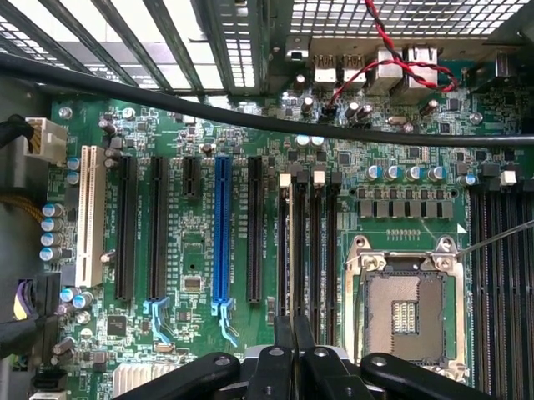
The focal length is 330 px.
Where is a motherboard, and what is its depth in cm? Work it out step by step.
Position in the image: (193, 229)
Edges: (42, 243), (475, 296)
Span in the image = √((475 − 42)² + (296 − 243)²) = 436 px
Actual span ≈ 27.5 cm
Depth = focal length × actual span ÷ span in the image = 330 × 27.5 ÷ 436 = 20.8 cm
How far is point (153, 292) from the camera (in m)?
0.204
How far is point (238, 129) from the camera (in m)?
0.215
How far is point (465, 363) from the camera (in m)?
0.205
